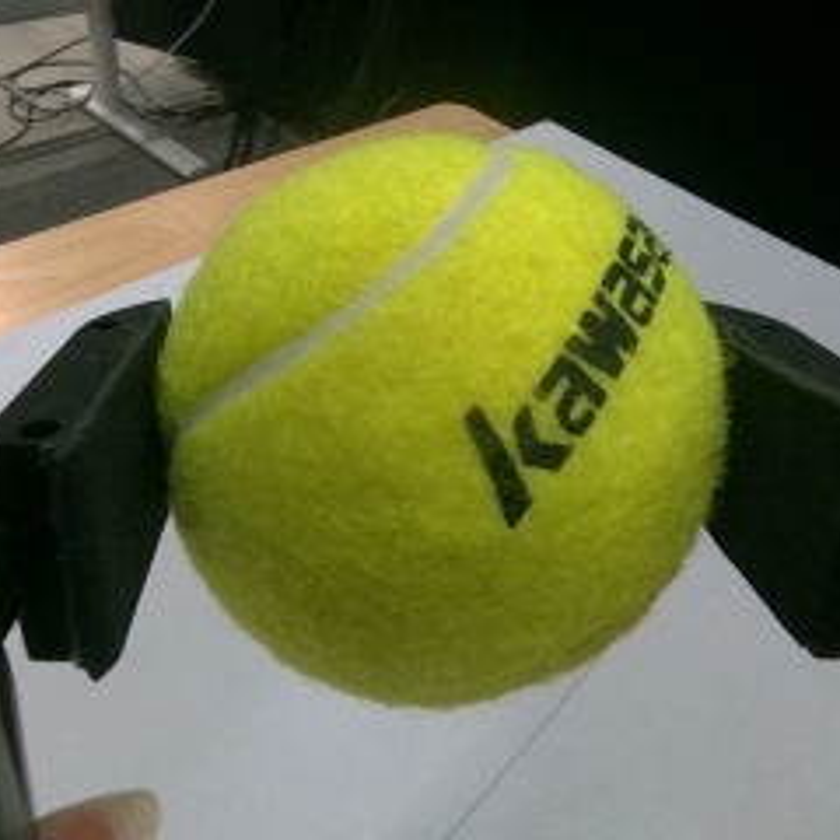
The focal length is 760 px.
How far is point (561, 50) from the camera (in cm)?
134.0
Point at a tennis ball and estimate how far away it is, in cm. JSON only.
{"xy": [442, 376], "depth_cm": 7.4}
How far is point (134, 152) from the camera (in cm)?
193.2
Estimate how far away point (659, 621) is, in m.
0.309
